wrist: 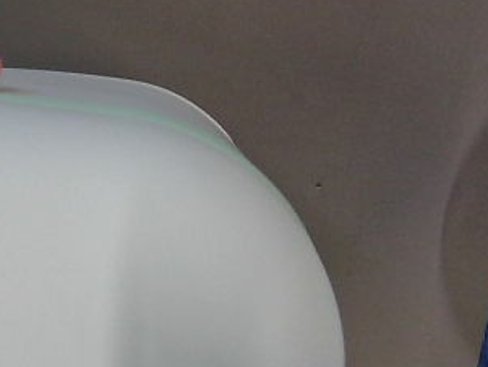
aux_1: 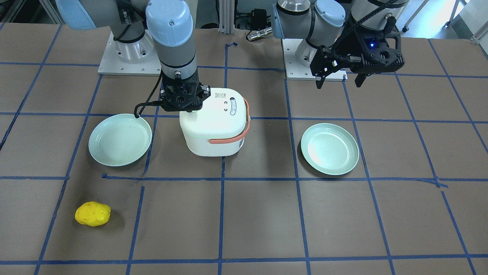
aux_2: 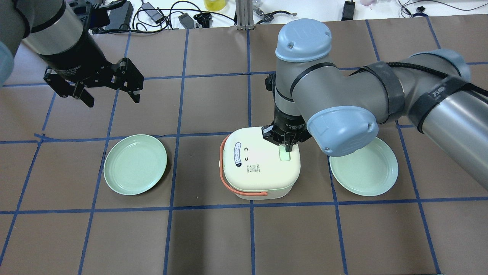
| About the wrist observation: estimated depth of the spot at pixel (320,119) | 328 mm |
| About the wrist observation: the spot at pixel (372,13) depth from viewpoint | 320 mm |
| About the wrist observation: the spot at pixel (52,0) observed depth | 305 mm |
